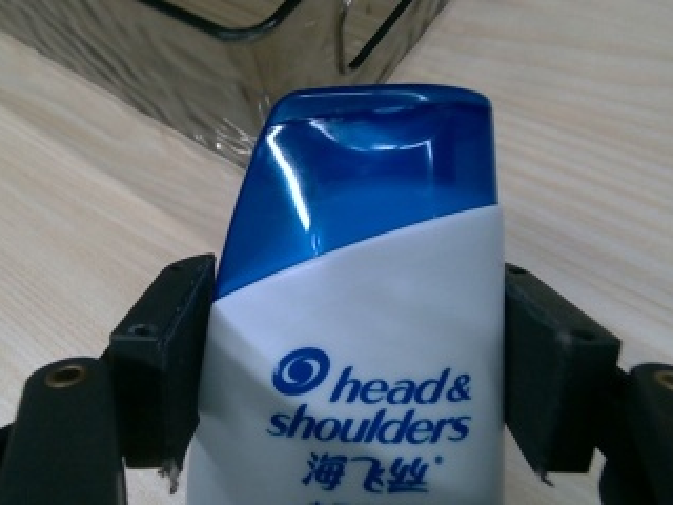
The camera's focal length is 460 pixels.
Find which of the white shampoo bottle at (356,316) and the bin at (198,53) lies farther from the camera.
The bin
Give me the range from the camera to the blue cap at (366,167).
78 millimeters
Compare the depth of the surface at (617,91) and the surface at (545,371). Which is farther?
The surface at (617,91)
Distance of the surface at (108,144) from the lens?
193 millimeters
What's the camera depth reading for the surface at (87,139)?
195 millimeters
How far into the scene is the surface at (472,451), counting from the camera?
80 millimeters
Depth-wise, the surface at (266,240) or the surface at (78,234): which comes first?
The surface at (266,240)
